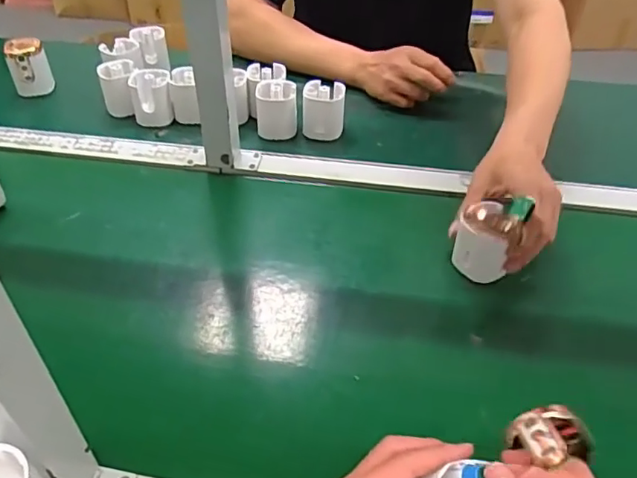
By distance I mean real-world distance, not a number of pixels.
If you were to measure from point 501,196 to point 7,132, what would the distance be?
67.4 centimetres

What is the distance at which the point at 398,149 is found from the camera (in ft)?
2.504

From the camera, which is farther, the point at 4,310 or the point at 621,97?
the point at 621,97

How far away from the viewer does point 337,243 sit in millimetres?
637

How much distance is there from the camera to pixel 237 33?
0.886 m

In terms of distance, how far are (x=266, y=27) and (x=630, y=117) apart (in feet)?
1.899

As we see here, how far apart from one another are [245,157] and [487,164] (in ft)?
1.005

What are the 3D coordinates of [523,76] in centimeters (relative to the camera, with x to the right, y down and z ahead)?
(25.5, -20.3, 70.2)

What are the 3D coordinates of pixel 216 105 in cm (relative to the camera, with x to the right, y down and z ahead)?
(-12.2, -16.0, 65.6)

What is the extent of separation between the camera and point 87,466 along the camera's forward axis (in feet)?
1.342

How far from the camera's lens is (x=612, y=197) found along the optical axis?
720mm

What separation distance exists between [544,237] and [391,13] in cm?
58.2

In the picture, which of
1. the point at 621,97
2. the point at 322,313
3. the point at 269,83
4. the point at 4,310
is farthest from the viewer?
the point at 621,97

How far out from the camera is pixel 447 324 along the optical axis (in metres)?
0.555

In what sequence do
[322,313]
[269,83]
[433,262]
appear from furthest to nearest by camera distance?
[269,83], [433,262], [322,313]

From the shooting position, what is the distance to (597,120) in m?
0.866

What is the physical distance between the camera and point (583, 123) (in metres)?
0.867

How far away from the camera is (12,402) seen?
29.8cm

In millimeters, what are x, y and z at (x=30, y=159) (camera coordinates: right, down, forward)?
(-362, -99, 678)

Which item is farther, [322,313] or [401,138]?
[401,138]

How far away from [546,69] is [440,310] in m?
0.348

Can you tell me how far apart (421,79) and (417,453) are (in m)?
0.577
